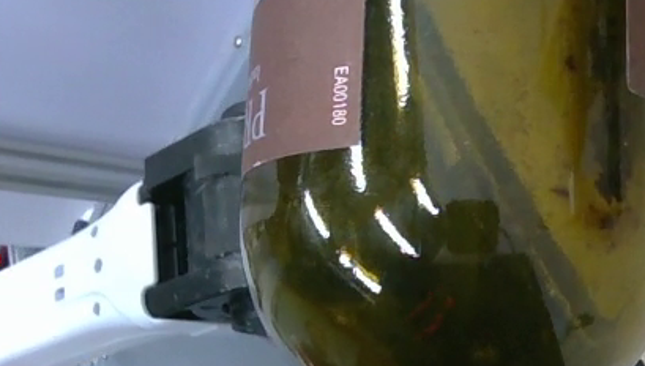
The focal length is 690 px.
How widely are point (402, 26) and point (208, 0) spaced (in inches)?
19.74

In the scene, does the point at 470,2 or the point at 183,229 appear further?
the point at 183,229

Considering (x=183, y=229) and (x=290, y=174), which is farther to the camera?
(x=183, y=229)

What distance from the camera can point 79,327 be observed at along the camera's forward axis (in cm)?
31.8

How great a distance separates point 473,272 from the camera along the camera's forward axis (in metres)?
0.09

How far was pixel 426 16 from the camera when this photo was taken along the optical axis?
0.291 feet

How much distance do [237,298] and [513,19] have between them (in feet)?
0.62

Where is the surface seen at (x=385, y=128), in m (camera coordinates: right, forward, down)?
(0.008, 0.088, -0.007)

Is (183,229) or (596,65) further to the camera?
(183,229)

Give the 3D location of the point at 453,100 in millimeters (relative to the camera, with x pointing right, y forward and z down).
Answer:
(17, 87, -11)

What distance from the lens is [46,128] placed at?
61.8 centimetres

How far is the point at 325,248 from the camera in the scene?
0.09 meters

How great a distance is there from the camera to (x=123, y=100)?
616 millimetres

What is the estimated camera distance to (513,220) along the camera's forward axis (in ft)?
0.28

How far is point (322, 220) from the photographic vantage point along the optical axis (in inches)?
3.63

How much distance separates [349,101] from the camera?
0.09 m

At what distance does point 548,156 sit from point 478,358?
0.03 m

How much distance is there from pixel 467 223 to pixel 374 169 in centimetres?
1.4

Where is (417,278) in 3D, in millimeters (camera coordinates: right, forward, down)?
(12, 87, 12)

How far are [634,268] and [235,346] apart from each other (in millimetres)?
465

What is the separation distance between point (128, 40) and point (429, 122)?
0.52 m
